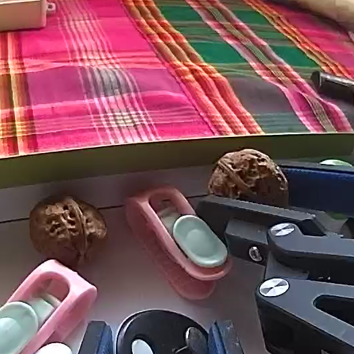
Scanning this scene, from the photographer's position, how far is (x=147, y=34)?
31.4 cm

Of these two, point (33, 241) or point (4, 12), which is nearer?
point (33, 241)

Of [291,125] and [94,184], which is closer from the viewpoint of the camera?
[94,184]

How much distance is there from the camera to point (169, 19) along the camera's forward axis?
0.345 m

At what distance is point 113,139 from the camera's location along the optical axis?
20.9 centimetres

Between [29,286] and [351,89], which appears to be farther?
[351,89]

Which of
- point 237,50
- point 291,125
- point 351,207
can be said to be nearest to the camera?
point 351,207

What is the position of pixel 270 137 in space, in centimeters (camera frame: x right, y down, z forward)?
(4.1, -1.8, 17.9)

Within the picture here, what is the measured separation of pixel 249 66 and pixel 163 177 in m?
0.167

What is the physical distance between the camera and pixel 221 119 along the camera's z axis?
0.802 ft

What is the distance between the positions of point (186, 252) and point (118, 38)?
0.210 m

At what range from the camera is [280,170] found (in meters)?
0.155

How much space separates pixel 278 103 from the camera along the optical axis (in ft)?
0.886

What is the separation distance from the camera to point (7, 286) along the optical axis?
14.1cm

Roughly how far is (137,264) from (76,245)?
0.030 metres

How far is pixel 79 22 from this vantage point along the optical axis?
31.5 cm

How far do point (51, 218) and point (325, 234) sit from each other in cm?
9.0

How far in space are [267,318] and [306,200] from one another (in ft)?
0.257

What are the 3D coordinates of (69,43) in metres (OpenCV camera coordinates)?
(-0.076, -0.099, 0.283)

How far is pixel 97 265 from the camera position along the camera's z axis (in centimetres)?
15.6

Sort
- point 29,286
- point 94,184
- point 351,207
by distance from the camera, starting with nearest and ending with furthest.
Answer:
point 29,286, point 351,207, point 94,184

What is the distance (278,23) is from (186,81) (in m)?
0.181

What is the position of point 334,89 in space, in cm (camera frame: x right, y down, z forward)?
(11.9, -6.9, 29.8)
